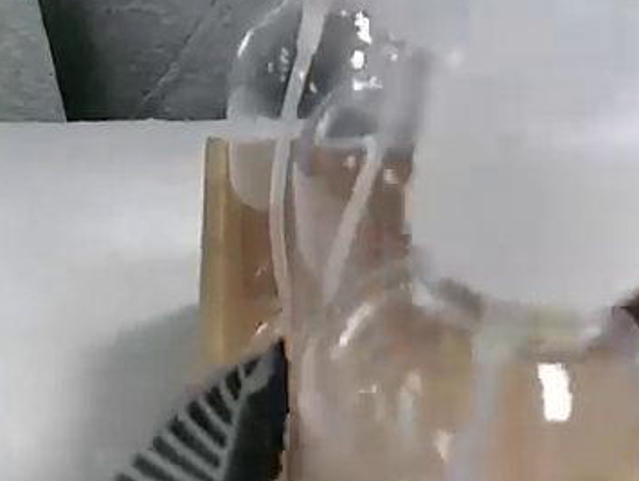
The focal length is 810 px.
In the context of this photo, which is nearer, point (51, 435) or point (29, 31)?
point (51, 435)

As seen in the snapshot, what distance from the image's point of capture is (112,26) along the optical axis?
0.354 metres

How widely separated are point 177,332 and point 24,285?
0.053m

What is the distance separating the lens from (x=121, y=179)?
0.307 m

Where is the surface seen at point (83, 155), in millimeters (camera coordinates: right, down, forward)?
(-92, -33, 322)

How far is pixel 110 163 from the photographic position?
31.7 cm

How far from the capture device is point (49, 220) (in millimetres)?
283

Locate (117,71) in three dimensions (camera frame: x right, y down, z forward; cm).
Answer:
(-9.1, -7.6, 36.7)

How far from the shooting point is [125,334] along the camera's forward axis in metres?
0.237

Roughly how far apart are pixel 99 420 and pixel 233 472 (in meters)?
0.118

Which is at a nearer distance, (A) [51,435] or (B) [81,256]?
(A) [51,435]

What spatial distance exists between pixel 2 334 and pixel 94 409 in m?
0.043

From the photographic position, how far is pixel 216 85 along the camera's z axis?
36.9 centimetres

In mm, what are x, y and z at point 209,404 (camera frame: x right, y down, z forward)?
(-15, 22, 112)

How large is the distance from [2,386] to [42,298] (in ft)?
0.121

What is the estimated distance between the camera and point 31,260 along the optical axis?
10.42 inches

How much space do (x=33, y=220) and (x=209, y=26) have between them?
121 mm

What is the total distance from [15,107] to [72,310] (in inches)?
5.40

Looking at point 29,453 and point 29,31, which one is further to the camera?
point 29,31

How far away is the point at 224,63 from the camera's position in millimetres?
362

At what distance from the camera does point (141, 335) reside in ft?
0.775
